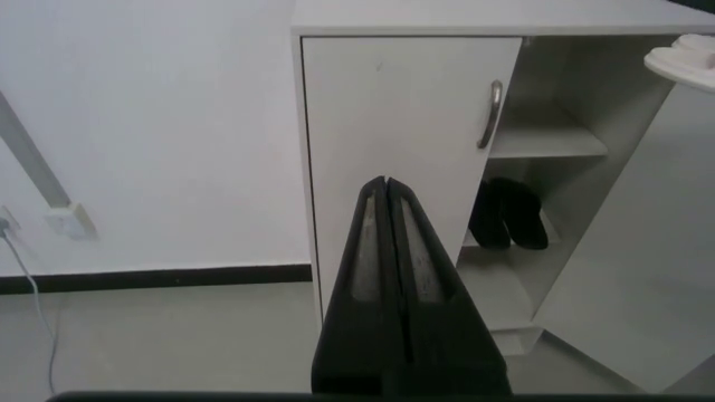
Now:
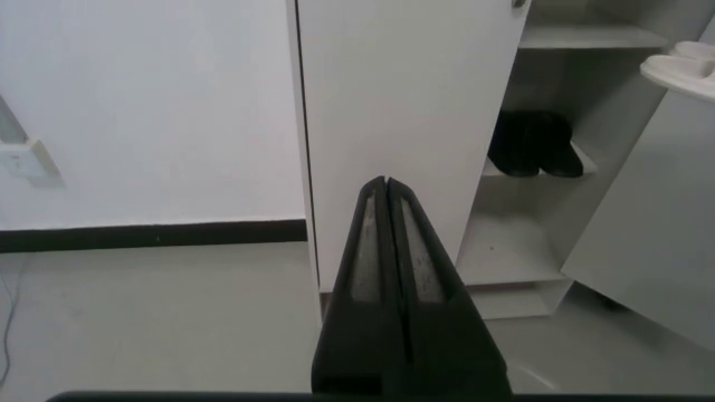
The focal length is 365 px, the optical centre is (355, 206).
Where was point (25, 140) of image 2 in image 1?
[68, 204]
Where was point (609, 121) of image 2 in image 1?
[570, 203]
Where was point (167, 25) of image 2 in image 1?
[194, 117]
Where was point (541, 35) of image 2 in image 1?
[509, 142]
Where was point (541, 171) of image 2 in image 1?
[512, 242]
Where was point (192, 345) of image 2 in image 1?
[212, 381]
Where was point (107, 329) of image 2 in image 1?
[138, 366]
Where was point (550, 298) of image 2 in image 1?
[526, 340]
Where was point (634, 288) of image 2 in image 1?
[591, 341]
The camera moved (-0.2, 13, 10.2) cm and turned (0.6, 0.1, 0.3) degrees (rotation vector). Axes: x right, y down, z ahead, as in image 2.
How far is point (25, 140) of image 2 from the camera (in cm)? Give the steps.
Same point in image 1: (68, 204)
Lens distortion: small
With the camera's turn undone = (68, 204) rotated by (-0.6, -0.1, -0.3) degrees = (67, 209)
Parallax in y = 209 - 140 = 69 px
Pixels from centre = 209 - 206 = 3 px
Depth = (focal length * move down - pixels from centre * move ahead) / parallax = (365 * 13 - 3 * 10.2) / 69 = (4745 - 30.6) / 69 = 4714.4 / 69 = 68.3 cm
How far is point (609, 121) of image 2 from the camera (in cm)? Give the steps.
Same point in image 1: (570, 203)
Lens distortion: small
With the camera's turn undone = (570, 203) rotated by (-0.6, -0.1, -0.3) degrees = (569, 206)
Parallax in y = 206 - 121 = 85 px
Pixels from centre = 206 - 206 = 0 px
Depth = (focal length * move down - pixels from centre * move ahead) / parallax = (365 * 13 - 0 * 10.2) / 85 = (4745 - 0) / 85 = 4745 / 85 = 55.8 cm
